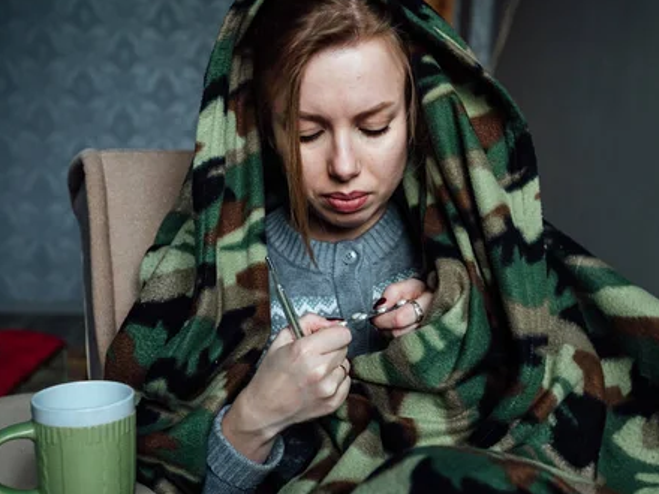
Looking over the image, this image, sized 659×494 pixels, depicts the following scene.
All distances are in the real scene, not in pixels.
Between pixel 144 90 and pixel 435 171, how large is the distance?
2.79 metres

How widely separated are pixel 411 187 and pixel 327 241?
0.45 ft

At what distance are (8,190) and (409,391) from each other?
307 cm

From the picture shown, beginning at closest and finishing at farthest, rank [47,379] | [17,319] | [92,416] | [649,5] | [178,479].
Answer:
[92,416] → [178,479] → [649,5] → [47,379] → [17,319]

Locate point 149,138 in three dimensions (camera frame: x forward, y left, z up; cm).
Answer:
(356, 84, 51)

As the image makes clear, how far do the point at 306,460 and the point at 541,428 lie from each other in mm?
286

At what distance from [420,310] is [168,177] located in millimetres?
443

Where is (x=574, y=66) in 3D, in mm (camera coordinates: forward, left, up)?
(2168, -686, 506)

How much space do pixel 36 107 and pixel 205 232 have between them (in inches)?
111

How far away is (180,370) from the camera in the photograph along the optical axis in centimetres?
90

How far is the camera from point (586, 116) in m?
2.09

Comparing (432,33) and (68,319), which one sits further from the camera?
(68,319)

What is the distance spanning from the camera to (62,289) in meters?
3.56

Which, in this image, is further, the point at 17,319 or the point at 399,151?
the point at 17,319

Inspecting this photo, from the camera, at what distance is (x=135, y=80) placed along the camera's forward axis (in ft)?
11.5

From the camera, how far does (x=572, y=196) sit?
2.16 m

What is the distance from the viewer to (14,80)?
345cm

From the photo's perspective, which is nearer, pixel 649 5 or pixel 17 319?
pixel 649 5

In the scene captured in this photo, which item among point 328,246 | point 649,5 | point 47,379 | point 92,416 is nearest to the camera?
point 92,416

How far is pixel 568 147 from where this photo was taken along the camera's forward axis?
7.19 ft

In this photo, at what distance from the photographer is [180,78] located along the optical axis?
3534 millimetres

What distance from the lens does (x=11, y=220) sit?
11.6 feet

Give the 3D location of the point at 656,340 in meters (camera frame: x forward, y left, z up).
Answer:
(0.90, -0.38, -0.11)
